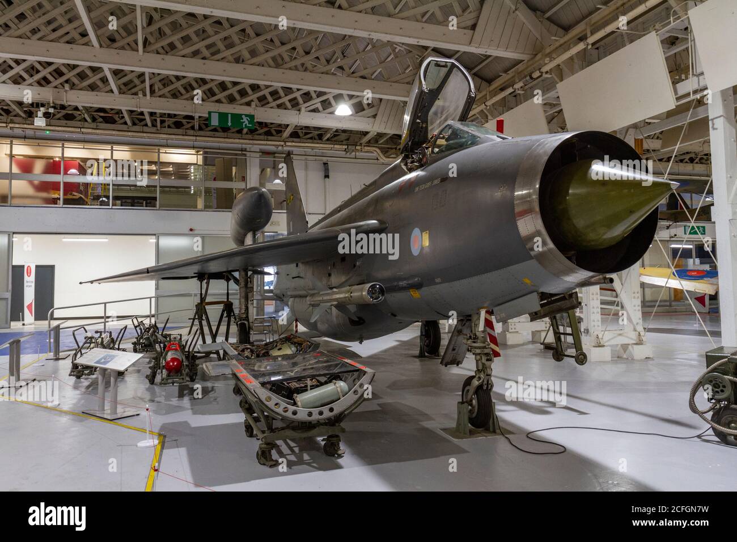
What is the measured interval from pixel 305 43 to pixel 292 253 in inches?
345

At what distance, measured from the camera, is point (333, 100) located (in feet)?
49.2

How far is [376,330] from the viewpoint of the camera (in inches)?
265

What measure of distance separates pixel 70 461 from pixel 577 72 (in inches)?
460

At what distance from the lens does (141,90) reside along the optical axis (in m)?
14.3

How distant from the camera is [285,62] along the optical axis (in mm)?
12609

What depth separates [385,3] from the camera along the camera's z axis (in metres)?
9.63

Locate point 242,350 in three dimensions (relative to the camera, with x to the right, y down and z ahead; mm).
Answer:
(-1816, 1144, 6367)

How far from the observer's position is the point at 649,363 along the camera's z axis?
8977mm

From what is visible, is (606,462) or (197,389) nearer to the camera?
(606,462)

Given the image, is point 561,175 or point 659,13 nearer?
point 561,175

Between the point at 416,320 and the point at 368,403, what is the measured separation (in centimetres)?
145

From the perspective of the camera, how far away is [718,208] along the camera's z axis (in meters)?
5.93

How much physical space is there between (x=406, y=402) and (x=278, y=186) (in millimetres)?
15958

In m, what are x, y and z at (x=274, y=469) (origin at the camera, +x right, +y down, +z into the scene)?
(-0.82, 1.71, 3.81)

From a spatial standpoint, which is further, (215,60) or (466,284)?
(215,60)

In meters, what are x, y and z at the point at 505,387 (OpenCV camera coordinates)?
(2.17, 1.84, 6.94)

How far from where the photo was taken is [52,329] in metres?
9.59

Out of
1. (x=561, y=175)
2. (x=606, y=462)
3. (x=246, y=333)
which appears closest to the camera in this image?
(x=561, y=175)

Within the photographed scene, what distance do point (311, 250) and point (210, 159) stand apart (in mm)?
15275

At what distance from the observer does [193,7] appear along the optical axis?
8.21 meters

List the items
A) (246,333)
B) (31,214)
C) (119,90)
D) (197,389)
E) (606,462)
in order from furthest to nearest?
1. (31,214)
2. (119,90)
3. (246,333)
4. (197,389)
5. (606,462)
